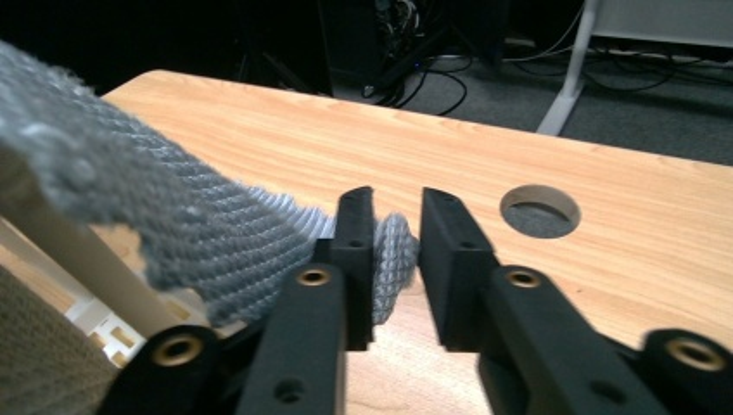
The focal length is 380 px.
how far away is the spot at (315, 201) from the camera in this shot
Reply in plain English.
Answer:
It's about 29.0 cm away.
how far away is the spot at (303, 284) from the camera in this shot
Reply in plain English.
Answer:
It's about 6.9 cm away.
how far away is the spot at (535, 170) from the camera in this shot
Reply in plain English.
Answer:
It's about 27.8 cm away.
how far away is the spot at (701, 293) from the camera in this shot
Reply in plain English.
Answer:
It's about 19.5 cm away.
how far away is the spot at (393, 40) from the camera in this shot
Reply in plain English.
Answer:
It's about 154.5 cm away.
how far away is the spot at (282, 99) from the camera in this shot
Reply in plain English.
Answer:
It's about 41.6 cm away.
